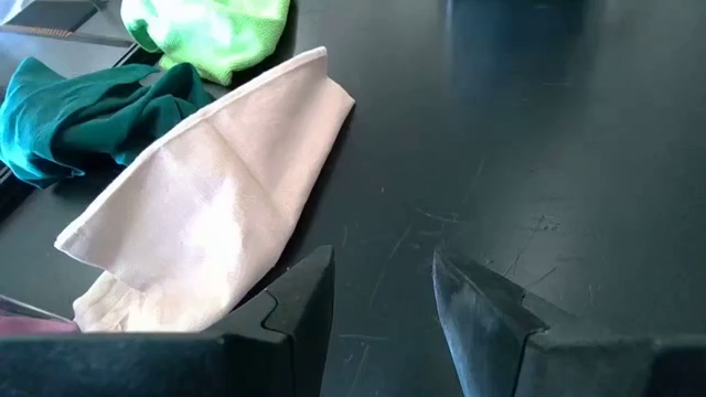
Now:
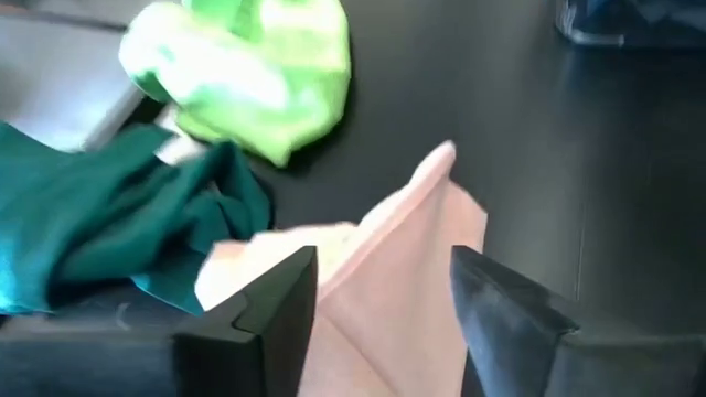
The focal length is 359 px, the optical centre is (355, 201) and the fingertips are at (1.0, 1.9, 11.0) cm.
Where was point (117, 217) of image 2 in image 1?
[103, 112]
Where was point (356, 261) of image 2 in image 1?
[232, 99]
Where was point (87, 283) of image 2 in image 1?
[79, 154]
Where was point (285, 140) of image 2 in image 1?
[228, 65]
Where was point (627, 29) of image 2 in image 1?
out of view
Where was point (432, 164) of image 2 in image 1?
[305, 54]
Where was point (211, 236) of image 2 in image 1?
[167, 127]
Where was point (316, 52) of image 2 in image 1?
[261, 7]
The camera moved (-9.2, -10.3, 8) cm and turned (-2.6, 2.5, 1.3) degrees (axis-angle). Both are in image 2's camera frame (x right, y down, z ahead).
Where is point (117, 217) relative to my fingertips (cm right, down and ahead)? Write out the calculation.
In image 1: (103, 112)
Lens distortion: small
With the camera's turn undone = (103, 112) rotated by (2.6, -2.5, -1.3) degrees = (73, 97)
Disparity in y = 97 - 217 = -120 px
Pixels from centre = 97 - 201 = -104 px
Depth = (focal length * move down - pixels from centre * move ahead) / disparity = (359 * (-10.3) - (-104) * 8) / (-120) = (-3697.7 - (-832)) / (-120) = -2865.7 / (-120) = 23.9 cm
Right of the camera ≈ -16.1 cm
Down from the camera ≈ 1.1 cm
From the fingertips = (right, down, depth) - fingertips = (-16.1, 1.1, 23.9) - (1.0, 1.9, 11.0) = (-17.1, -0.8, 12.9) cm
Between the fingers? no
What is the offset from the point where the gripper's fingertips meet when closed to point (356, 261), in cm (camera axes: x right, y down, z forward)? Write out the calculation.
In image 1: (232, 99)
Lens distortion: small
With the camera's turn undone = (232, 99) rotated by (2.6, -2.5, -1.3) degrees = (210, 82)
Disparity in y = 82 - 261 = -179 px
Pixels from centre = 82 - 201 = -119 px
Depth = (focal length * move down - pixels from centre * move ahead) / disparity = (359 * (-10.3) - (-119) * 8) / (-179) = (-3697.7 - (-952)) / (-179) = -2745.7 / (-179) = 15.3 cm
Right of the camera = (x - centre x) * depth / focal length = (356 - 355) * 15.3 / 359 = 0.0 cm
Down from the camera = (y - centre y) * depth / focal length = (261 - 201) * 15.3 / 359 = 2.6 cm
From the fingertips = (right, down, depth) - fingertips = (0.0, 2.6, 15.3) - (1.0, 1.9, 11.0) = (-1.0, 0.7, 4.3) cm
Between the fingers? no
